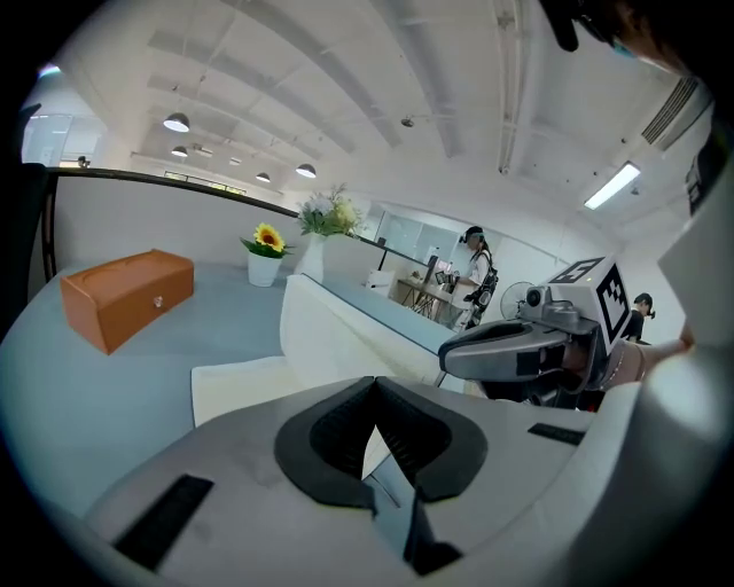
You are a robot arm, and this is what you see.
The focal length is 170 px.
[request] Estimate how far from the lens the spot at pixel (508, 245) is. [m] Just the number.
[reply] 2.69
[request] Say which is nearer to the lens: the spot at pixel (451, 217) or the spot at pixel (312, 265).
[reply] spot at pixel (312, 265)
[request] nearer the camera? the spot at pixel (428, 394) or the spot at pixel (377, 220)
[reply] spot at pixel (428, 394)
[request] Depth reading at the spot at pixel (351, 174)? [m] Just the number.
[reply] 4.07
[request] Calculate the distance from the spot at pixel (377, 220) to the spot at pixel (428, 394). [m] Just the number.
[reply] 4.57
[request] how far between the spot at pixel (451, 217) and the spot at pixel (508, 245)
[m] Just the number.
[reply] 1.24
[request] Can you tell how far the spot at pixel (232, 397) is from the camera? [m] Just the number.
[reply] 0.15
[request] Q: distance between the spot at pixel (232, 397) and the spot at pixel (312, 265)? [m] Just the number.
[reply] 0.44
